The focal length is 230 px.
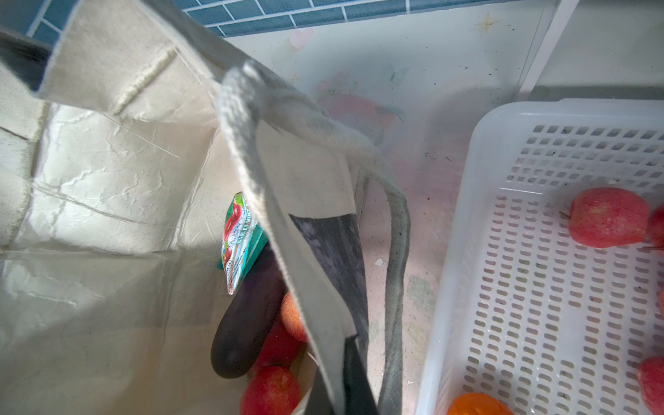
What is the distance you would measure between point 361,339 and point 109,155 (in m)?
0.232

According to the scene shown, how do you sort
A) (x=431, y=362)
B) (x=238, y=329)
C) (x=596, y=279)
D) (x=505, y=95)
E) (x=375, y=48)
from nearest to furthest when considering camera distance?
(x=431, y=362) → (x=238, y=329) → (x=596, y=279) → (x=505, y=95) → (x=375, y=48)

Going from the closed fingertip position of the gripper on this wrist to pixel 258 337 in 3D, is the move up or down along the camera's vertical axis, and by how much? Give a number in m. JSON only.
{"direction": "down", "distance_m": 0.057}

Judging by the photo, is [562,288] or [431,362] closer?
[431,362]

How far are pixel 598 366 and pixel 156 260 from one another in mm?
462

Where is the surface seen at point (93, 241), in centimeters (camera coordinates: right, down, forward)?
(-21.3, 2.0, 20.3)

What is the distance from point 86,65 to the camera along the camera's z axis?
12.8 centimetres

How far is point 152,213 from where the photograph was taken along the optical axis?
0.775 feet

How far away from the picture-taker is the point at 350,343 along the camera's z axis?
7.8 cm

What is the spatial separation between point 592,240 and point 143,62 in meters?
0.375

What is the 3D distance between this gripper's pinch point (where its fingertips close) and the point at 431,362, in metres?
0.138

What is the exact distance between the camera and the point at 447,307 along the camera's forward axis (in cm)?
19.6

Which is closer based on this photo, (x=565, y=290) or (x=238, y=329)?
(x=238, y=329)

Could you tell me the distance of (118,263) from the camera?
21.2 centimetres

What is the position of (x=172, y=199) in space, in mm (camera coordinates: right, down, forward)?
(-182, -18, 257)

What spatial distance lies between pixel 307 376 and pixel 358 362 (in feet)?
0.054

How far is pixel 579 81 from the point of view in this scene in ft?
0.971

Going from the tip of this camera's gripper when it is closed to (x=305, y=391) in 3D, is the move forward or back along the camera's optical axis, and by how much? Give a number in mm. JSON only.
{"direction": "back", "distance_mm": 28}

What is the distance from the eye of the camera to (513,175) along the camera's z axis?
27.3cm

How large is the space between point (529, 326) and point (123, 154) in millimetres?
421

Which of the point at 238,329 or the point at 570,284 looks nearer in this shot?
the point at 238,329

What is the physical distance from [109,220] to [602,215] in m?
0.445

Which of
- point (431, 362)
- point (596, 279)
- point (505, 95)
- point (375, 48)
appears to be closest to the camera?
point (431, 362)

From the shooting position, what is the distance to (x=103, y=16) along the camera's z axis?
0.343ft

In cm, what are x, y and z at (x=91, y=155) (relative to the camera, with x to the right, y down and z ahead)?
(-19.2, -4.5, 18.2)

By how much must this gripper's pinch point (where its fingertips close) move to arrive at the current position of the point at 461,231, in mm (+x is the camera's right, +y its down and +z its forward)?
(111, -39, 112)

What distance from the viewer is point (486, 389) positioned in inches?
10.00
